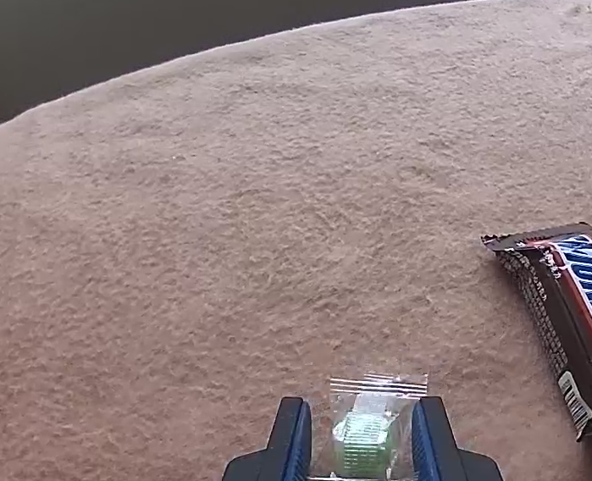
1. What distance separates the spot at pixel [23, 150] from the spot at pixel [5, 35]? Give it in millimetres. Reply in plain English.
The straight-line distance between the spot at pixel [23, 150] and the spot at pixel [5, 35] is 476 mm.
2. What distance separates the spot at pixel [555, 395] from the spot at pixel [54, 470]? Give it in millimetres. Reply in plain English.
The straight-line distance between the spot at pixel [555, 395] and the spot at pixel [54, 470] is 140 mm.
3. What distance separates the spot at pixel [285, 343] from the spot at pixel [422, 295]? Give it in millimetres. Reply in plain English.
The straight-line distance between the spot at pixel [285, 343] and the spot at pixel [422, 295] is 43 mm.
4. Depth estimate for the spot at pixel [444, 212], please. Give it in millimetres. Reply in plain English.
The range from the camera to the spot at pixel [444, 212] is 172 mm.
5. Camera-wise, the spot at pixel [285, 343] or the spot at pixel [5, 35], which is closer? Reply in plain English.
In this photo, of the spot at pixel [285, 343] and the spot at pixel [5, 35], the one closer to the camera is the spot at pixel [285, 343].
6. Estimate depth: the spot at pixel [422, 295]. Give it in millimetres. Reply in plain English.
As far as I can tell, the spot at pixel [422, 295] is 151 mm from the camera.
